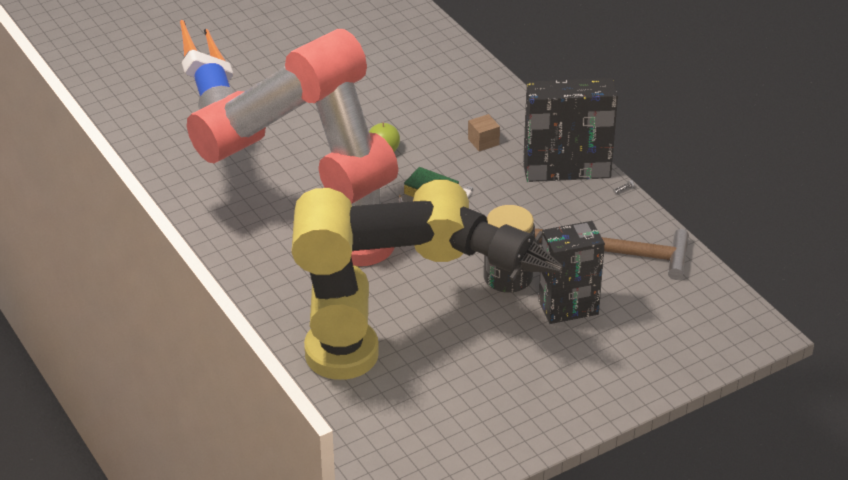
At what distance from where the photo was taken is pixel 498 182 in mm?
3423

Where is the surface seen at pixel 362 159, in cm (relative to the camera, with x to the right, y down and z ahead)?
(-10.6, -13.9, 312.7)

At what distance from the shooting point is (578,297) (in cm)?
310.2

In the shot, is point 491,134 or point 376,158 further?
point 491,134

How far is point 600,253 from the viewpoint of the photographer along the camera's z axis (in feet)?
10.004

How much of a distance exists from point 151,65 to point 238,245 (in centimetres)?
60.9

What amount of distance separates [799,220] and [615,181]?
123.3 cm

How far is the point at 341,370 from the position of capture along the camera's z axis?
9.856 feet

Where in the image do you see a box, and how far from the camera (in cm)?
[575, 274], 306.4 cm

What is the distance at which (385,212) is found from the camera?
115.42 inches

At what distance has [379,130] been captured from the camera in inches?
135.92

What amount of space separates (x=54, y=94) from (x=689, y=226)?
74.62 inches

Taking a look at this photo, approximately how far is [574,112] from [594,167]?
139mm

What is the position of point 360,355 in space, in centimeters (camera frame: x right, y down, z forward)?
(-10.6, 19.2, 301.7)

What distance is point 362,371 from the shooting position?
118.99 inches

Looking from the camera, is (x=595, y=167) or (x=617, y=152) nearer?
(x=595, y=167)

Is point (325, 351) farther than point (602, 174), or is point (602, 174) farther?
point (602, 174)

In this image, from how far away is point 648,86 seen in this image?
4948mm
